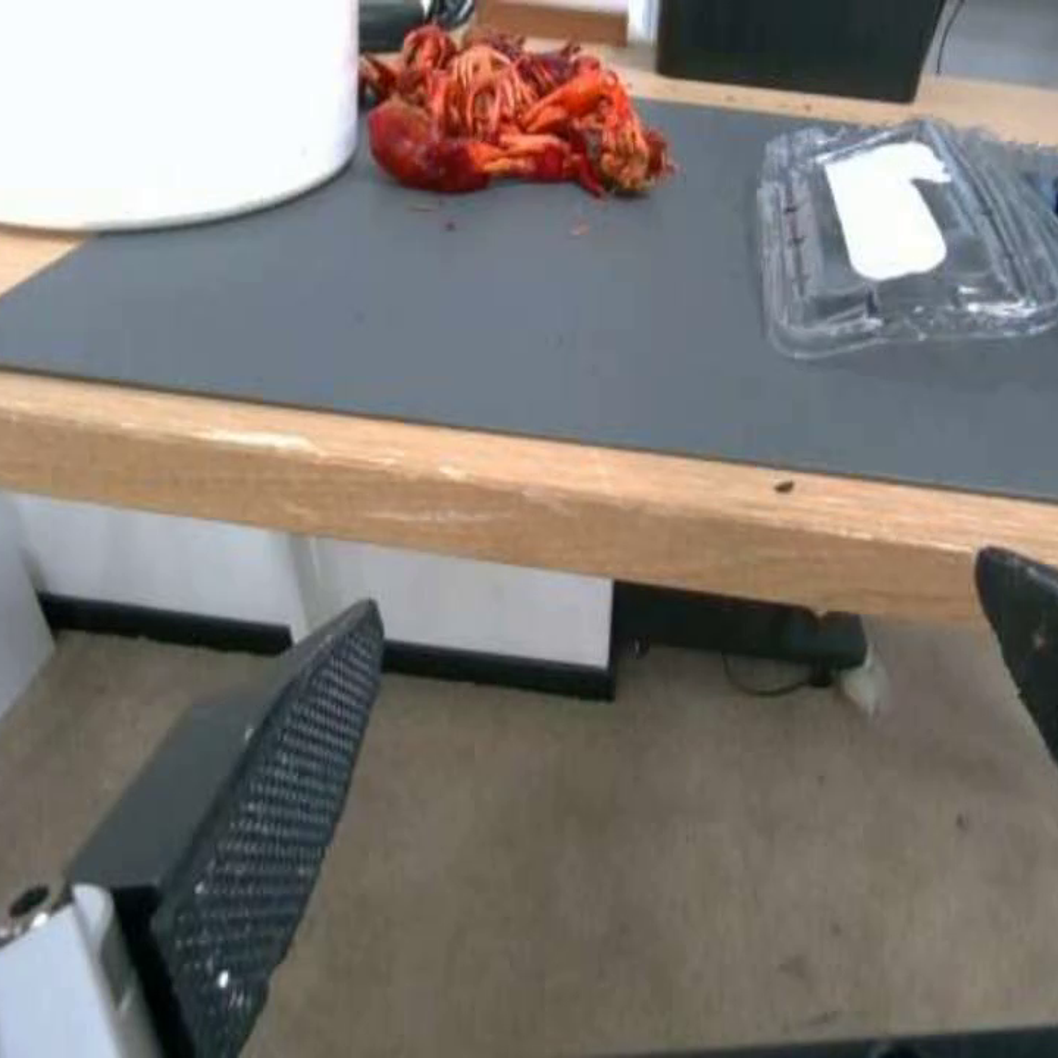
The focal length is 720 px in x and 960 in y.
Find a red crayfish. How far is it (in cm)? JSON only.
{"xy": [515, 109], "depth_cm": 39.6}
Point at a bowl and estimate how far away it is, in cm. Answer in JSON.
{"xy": [132, 102], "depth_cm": 26.2}
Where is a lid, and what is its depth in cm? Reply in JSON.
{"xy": [911, 235], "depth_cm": 28.5}
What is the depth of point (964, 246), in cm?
28.1
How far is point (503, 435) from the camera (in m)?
0.212
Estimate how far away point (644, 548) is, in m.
0.202
